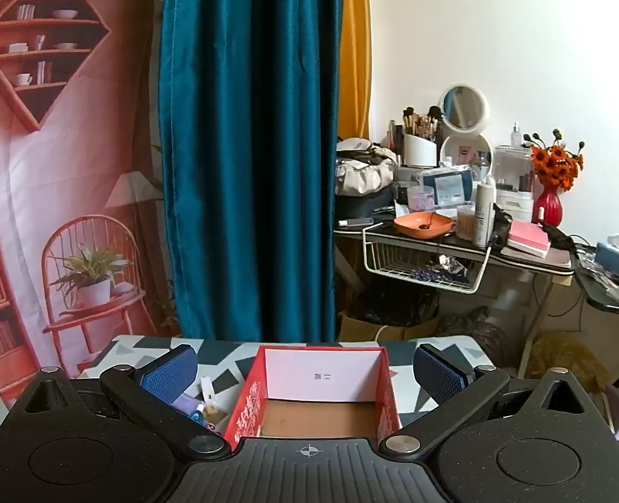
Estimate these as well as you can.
Input: Where along the depth axis is the spot at pixel (185, 223), counting from the camera?
Output: 72.1 cm
Input: Report the depth value at the spot at pixel (351, 276).
Output: 127.1 cm
Input: Along the viewing direction, how far away is the spot at pixel (388, 204)?
Output: 107.8 cm
Input: Judge whether the spot at pixel (466, 59) lies more than 43 cm away from the camera. Yes or no?
Output: yes
Input: What's the distance to the spot at pixel (113, 292) from the camera position?
Output: 111.2 cm
Input: I want to know how far the spot at pixel (181, 144) is from the camera.
Output: 66.2 cm
Input: How far are the spot at pixel (351, 276) and the spot at pixel (181, 144) from each other?
Output: 81.7 cm
